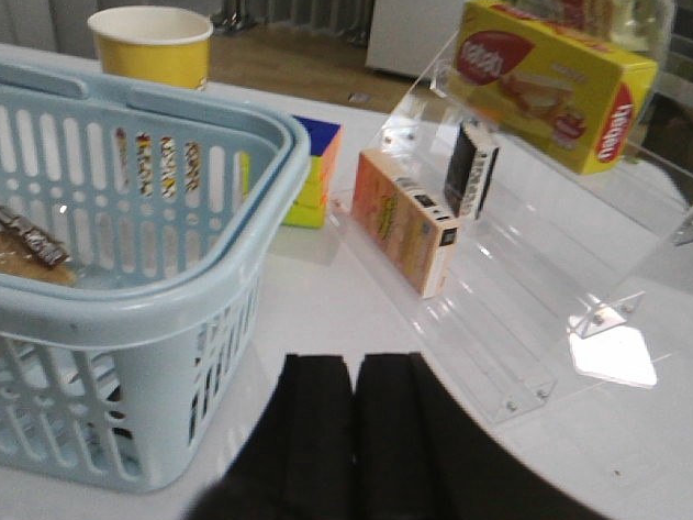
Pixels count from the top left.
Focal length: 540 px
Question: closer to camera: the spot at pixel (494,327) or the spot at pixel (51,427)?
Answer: The spot at pixel (51,427)

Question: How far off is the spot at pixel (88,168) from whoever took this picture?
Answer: Approx. 16.4 inches

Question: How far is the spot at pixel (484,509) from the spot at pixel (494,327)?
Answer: Approx. 18.0 inches

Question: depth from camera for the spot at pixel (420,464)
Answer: Approx. 3.3 inches

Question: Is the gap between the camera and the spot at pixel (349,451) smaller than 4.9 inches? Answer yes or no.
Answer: Yes

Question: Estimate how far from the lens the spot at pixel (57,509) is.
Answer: Approx. 13.1 inches

